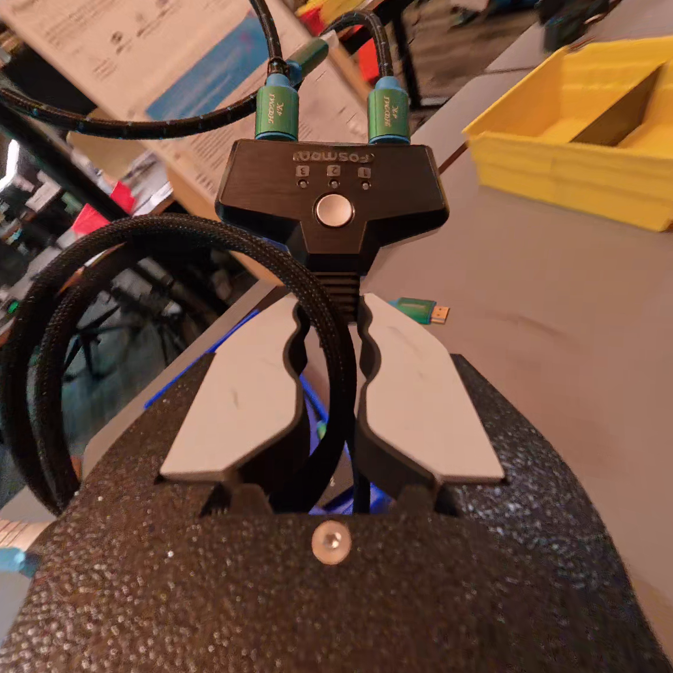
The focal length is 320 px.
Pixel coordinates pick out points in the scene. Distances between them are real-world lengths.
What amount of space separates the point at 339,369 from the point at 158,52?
1.718 ft

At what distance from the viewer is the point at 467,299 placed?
0.440 m

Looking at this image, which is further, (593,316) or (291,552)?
(593,316)

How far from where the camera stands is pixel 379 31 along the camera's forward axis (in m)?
0.148

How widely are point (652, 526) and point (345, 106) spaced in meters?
0.604

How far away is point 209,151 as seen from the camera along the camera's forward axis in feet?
1.379

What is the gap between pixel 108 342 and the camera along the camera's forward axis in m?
2.448

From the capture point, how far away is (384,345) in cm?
9.6

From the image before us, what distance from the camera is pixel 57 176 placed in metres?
0.590

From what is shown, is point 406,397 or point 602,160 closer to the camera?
point 406,397

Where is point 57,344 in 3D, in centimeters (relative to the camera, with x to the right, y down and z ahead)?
(-10.1, 0.2, 11.5)

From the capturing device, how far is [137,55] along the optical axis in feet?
1.263

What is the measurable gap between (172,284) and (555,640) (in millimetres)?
2806

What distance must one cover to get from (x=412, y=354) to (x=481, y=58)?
130.01 inches

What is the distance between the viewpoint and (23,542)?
28.0 cm

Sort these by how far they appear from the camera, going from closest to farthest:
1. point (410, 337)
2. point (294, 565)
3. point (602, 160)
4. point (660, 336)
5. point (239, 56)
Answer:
point (294, 565), point (410, 337), point (660, 336), point (602, 160), point (239, 56)

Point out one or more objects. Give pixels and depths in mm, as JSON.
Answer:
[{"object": "worktop", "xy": [529, 314], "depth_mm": 391}, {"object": "loose green plug", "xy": [418, 310], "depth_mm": 439}, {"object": "switch", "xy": [332, 199], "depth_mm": 126}]

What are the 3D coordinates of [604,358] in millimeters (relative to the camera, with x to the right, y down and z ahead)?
(278, 21, 333)
